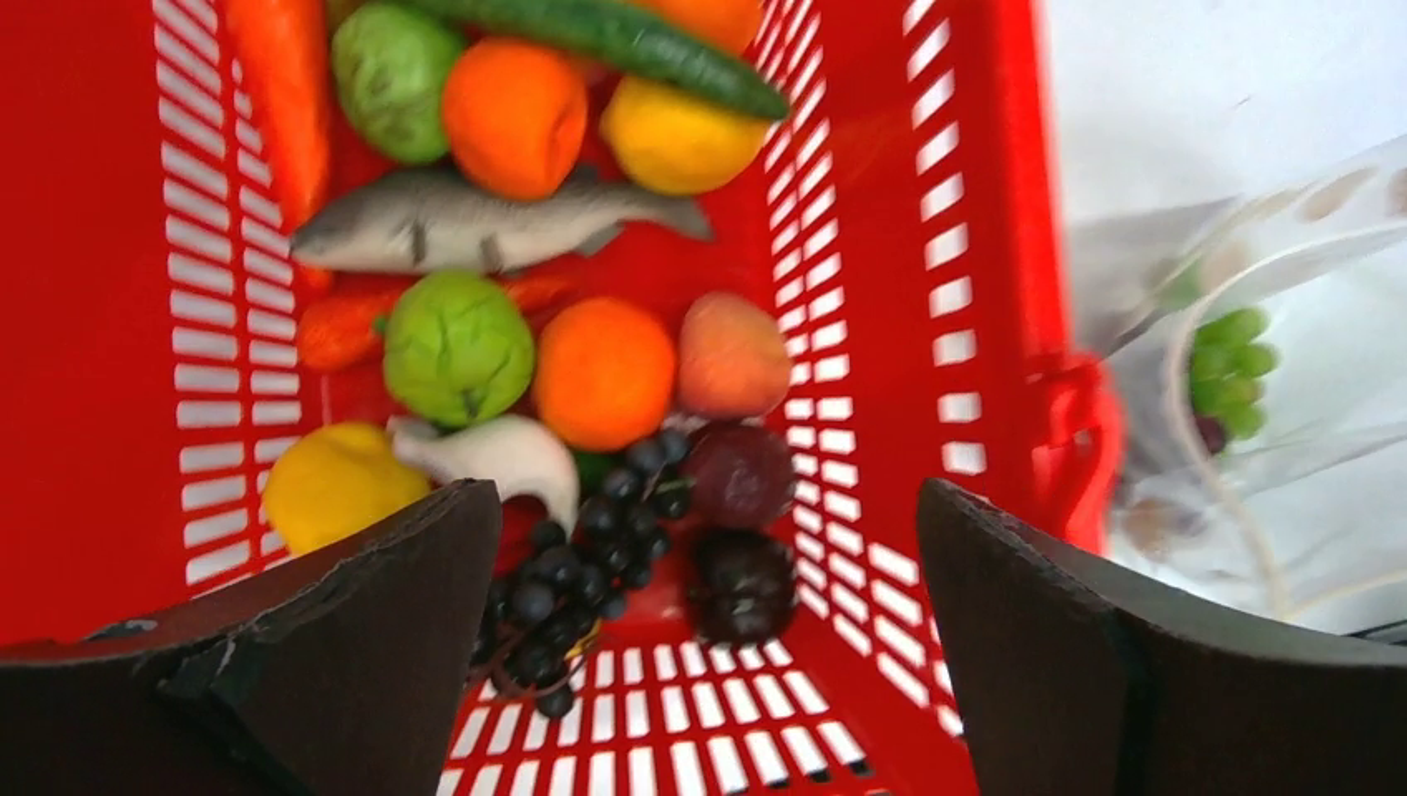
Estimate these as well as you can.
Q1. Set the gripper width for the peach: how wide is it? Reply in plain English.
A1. Width-wise, the peach comes in at 2.1in.

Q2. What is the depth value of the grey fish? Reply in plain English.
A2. The distance between the lens and the grey fish is 13.7in.

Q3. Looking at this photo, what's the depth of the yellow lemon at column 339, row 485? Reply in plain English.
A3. From where the picture was taken, the yellow lemon at column 339, row 485 is about 12.5in away.

